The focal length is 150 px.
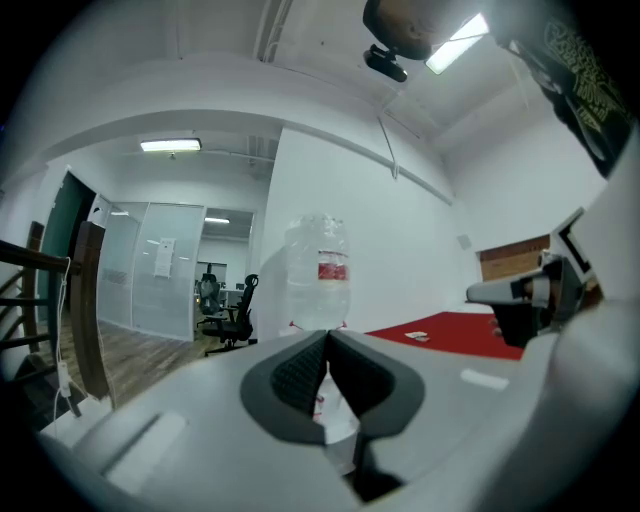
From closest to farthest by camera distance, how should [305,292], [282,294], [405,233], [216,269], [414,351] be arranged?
[414,351]
[305,292]
[282,294]
[405,233]
[216,269]

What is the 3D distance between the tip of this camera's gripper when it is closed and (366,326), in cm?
87.8

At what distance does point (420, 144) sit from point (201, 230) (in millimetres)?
3745

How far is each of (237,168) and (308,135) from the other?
96.09 inches

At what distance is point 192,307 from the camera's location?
6.418 feet

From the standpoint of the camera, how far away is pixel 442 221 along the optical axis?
5.008 ft

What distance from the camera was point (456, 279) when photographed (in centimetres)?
149.0

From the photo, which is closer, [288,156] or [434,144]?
[288,156]

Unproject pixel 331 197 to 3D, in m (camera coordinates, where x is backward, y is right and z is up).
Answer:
(-0.913, 0.053, 0.373)

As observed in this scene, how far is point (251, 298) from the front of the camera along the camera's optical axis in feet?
5.451

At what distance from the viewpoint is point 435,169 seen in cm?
167.0

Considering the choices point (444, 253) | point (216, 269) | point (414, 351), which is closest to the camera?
point (414, 351)

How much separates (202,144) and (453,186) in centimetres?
405.3

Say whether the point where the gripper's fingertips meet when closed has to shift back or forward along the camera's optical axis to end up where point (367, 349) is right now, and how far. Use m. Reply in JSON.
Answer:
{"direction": "back", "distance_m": 0.035}

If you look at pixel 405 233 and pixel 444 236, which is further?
pixel 444 236

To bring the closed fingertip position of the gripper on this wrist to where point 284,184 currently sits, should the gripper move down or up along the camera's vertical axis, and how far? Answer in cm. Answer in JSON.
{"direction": "up", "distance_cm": 46.7}

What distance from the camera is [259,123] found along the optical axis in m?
0.833

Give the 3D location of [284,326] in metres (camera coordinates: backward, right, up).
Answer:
(-0.670, -0.183, -0.334)

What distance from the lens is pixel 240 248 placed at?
16.482ft

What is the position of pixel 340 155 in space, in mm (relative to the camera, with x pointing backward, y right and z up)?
(-1020, 133, 771)

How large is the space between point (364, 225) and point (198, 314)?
12.044ft

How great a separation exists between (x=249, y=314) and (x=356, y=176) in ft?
6.278

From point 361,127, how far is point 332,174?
0.760 meters

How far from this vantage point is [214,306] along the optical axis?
264.2 centimetres

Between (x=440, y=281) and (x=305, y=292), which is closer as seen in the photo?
(x=305, y=292)

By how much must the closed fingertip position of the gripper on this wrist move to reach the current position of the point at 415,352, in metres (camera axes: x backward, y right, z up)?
(0.046, 0.040, 0.003)

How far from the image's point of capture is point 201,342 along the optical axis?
1.836m
